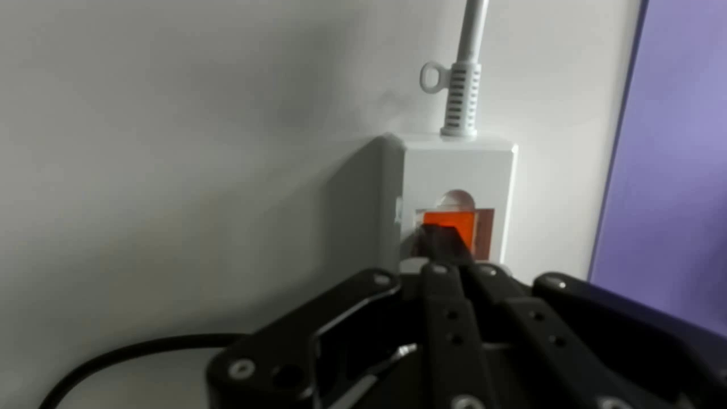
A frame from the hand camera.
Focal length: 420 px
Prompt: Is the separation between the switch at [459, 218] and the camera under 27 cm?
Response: yes

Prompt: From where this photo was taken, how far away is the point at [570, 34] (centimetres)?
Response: Somewhere near 19.0 cm.

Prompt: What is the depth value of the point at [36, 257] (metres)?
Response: Roughly 0.195 m.

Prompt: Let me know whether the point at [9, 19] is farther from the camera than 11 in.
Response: no

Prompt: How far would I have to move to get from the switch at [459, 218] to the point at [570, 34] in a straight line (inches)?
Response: Looks like 4.0 in.

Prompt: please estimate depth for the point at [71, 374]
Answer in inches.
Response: Roughly 8.4 in.

